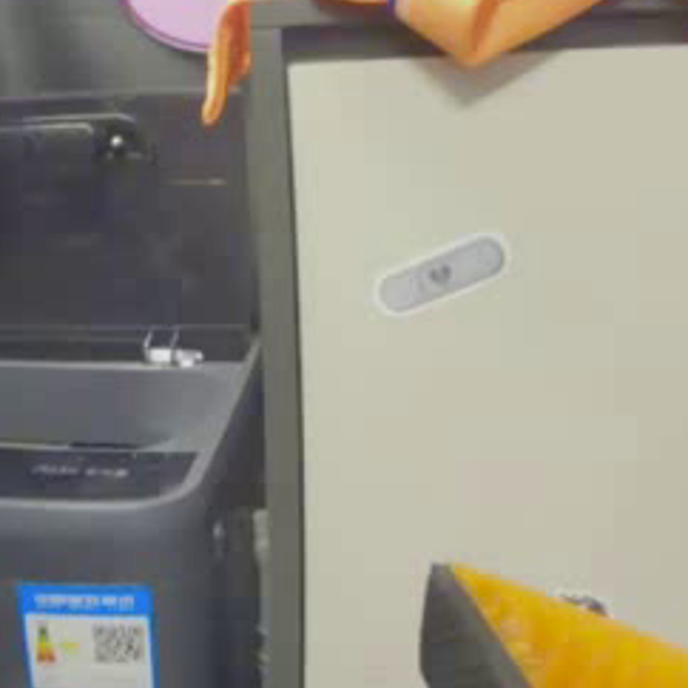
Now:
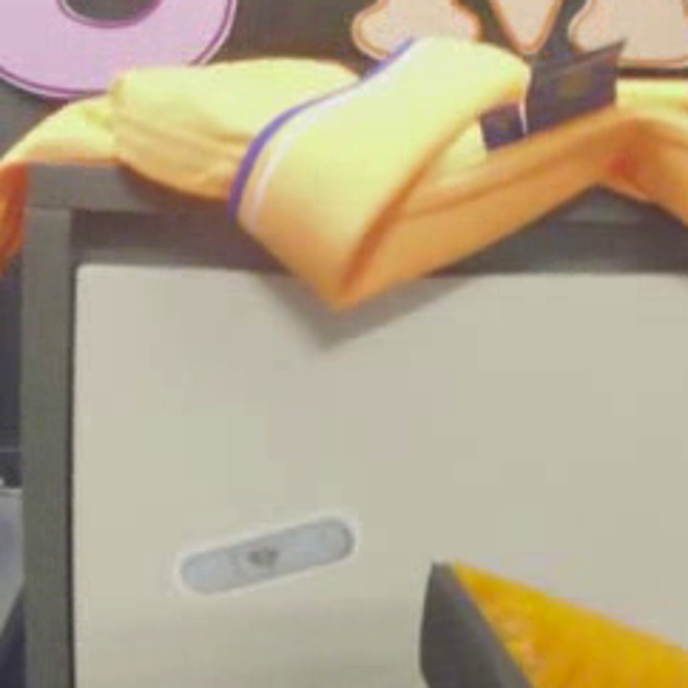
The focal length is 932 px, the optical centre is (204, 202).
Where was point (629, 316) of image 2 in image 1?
[678, 77]
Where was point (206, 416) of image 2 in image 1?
[388, 165]
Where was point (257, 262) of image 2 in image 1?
[411, 48]
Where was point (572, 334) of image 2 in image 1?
[640, 91]
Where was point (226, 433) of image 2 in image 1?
[403, 177]
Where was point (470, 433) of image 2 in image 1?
[579, 168]
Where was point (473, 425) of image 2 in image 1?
[580, 161]
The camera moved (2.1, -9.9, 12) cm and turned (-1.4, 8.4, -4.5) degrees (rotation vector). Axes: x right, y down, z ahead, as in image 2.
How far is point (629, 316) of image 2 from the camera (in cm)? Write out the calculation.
Match in image 1: (678, 77)
Lens distortion: too large to triangulate
Estimated depth ≈ 27.2 cm
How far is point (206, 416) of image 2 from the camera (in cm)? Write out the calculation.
Match in image 1: (388, 165)
Lens distortion: too large to triangulate
Estimated depth ≈ 27.8 cm
